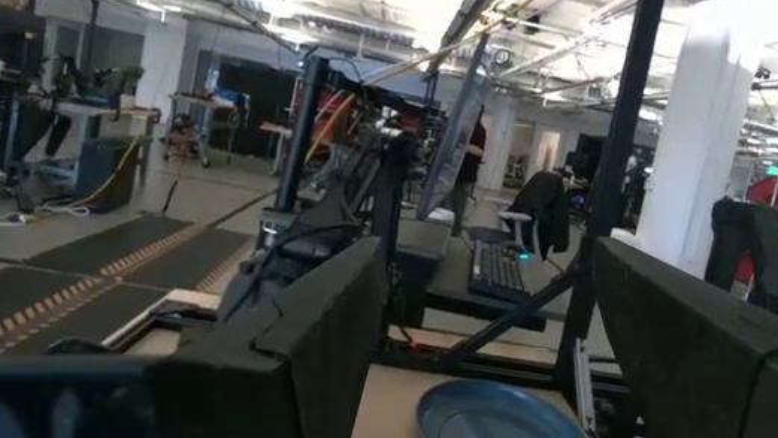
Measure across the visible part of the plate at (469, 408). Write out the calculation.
Real span: about 22.3 cm
Opposite edges: (417, 408), (557, 408)
Span in pixels = 557 - 417 = 140 px
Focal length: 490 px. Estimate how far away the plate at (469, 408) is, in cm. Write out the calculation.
Distance = focal length * real span / span in pixels = 490 * 22.3 / 140 = 78.0 cm
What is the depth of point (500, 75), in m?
5.488
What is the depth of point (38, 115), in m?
3.789
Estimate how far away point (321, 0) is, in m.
5.588
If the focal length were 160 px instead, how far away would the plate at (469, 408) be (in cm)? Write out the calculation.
Distance = focal length * real span / span in pixels = 160 * 22.3 / 140 = 25.5 cm
